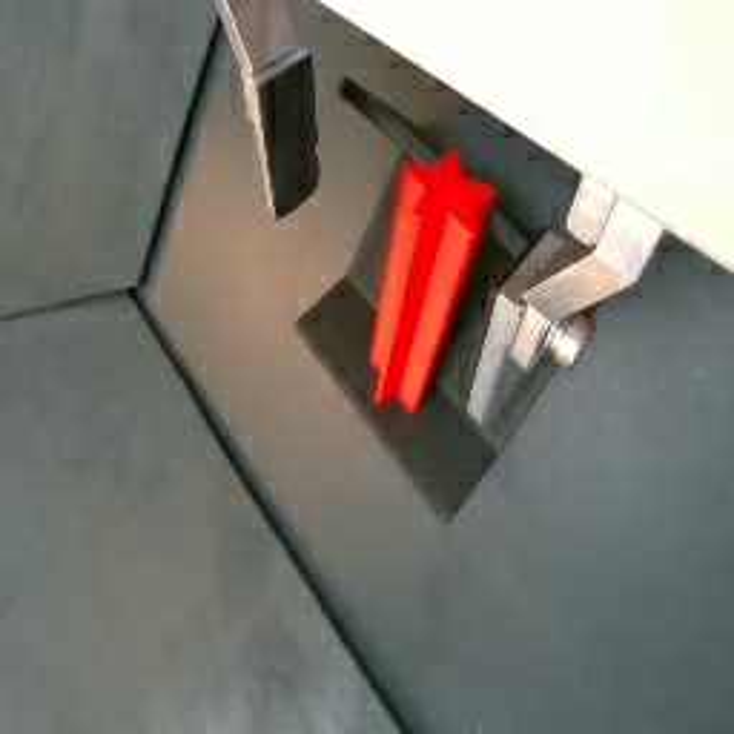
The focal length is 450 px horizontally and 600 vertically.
how far apart pixel column 422, row 540 and pixel column 27, row 365
In cm, please. Roughly is fine.
Answer: 35
Which is more close to camera, pixel column 491, row 222 or pixel column 374, row 514?
Answer: pixel column 491, row 222
When you look at this picture and think about how far things are from the camera, which would you say is nearer, pixel column 506, row 144 or pixel column 141, row 342?
Answer: pixel column 506, row 144
For the log: distance between pixel column 491, row 222 and pixel column 207, row 47? In cm, please. Roughly is fine.
Answer: 25
Out of pixel column 207, row 47 and pixel column 422, row 540, which is closer in?
Answer: pixel column 422, row 540
